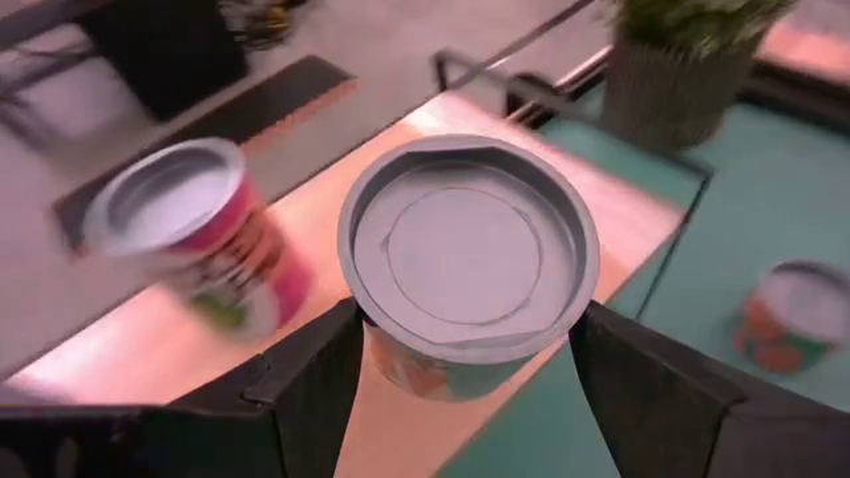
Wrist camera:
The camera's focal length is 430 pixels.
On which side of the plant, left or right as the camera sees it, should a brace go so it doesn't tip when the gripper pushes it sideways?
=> Right
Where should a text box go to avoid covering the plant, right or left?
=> Left
